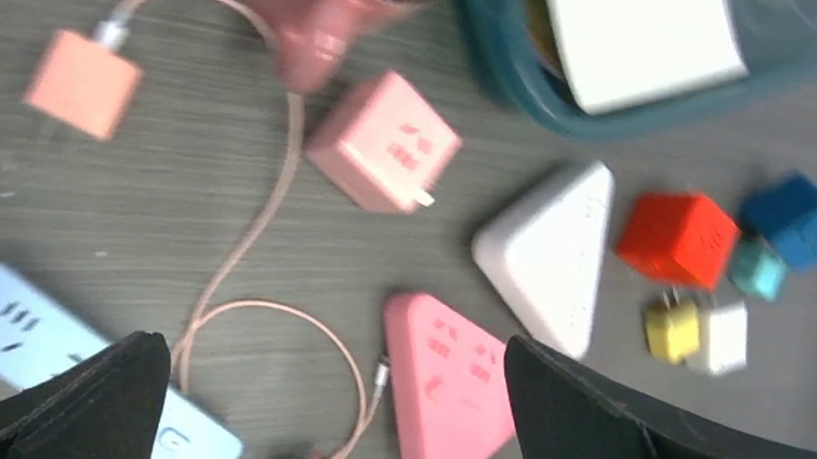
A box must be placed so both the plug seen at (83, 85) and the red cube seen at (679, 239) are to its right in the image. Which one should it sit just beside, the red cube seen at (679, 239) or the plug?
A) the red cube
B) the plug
B) the plug
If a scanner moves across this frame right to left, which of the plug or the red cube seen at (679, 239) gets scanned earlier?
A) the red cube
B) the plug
A) the red cube
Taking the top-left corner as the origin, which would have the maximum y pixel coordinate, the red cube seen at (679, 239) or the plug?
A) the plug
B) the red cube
B) the red cube
